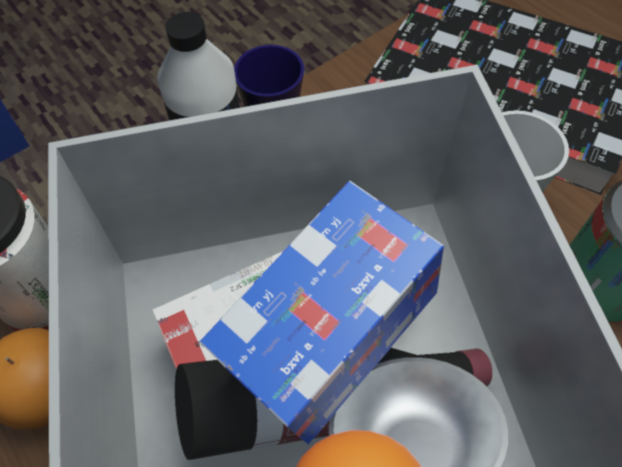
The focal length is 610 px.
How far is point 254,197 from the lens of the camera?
0.504 metres

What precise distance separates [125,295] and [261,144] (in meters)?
0.192

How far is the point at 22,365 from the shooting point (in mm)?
431

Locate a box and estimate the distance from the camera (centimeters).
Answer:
(328, 309), 31.7 centimeters

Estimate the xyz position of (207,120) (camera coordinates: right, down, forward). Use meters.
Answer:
(-0.070, -0.076, 0.415)

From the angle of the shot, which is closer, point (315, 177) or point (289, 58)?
point (315, 177)

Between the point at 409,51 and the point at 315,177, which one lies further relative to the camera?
the point at 409,51

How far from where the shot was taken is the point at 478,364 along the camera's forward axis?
1.527 feet

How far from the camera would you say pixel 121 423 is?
0.435 m

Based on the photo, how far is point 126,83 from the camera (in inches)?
70.92

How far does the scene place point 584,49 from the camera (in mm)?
634

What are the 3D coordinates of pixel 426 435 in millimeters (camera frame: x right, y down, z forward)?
(73, 128, 393)

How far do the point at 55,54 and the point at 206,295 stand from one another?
1691 millimetres

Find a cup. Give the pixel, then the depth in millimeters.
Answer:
[268, 75], 605 millimeters

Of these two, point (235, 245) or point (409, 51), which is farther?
point (409, 51)

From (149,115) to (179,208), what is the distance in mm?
1333

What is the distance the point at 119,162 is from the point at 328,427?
23.2cm

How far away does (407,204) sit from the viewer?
1.865 ft

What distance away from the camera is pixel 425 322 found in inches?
20.38
